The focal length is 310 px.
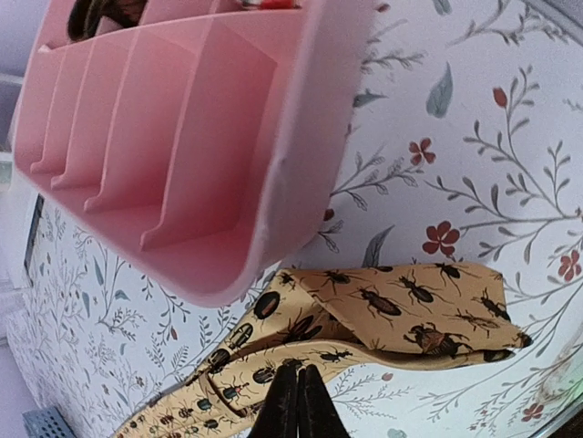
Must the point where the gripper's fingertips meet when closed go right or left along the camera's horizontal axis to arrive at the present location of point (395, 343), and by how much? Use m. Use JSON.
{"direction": "right", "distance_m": 0.032}

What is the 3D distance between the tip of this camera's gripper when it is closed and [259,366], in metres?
0.108

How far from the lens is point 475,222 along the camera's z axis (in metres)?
0.140

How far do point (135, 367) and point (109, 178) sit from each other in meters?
0.218

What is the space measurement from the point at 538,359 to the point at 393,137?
0.153 metres

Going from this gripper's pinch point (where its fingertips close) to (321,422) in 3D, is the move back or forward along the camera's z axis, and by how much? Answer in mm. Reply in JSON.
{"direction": "back", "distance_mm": 33}

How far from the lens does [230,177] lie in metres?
0.172

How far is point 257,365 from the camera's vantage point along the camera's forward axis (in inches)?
7.43

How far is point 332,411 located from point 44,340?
1.979ft

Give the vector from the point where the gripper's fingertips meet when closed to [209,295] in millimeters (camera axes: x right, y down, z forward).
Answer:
(-31, -24, 13)

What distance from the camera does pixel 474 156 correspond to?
13.9cm

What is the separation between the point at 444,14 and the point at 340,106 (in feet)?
0.295

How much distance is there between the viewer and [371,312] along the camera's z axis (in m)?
0.110

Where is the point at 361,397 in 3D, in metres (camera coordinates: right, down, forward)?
(0.043, 0.114, 0.170)

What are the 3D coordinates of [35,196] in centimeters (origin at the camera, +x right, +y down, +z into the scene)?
(-33.4, -2.6, 30.7)

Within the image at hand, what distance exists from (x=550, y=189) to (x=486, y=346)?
97mm

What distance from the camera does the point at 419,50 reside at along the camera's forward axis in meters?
0.145

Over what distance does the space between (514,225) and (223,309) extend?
191mm

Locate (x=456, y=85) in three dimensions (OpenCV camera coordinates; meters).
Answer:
(0.086, -0.069, 0.139)

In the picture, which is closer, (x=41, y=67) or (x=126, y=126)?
(x=126, y=126)

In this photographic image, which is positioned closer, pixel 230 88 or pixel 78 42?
pixel 230 88

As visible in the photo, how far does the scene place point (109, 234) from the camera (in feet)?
0.449

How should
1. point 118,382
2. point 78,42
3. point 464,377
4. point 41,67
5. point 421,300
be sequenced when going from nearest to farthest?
point 421,300, point 464,377, point 78,42, point 41,67, point 118,382

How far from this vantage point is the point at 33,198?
0.305 meters

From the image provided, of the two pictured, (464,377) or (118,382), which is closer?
(464,377)

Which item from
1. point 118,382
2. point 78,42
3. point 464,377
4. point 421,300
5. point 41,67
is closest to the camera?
point 421,300

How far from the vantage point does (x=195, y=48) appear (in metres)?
0.163
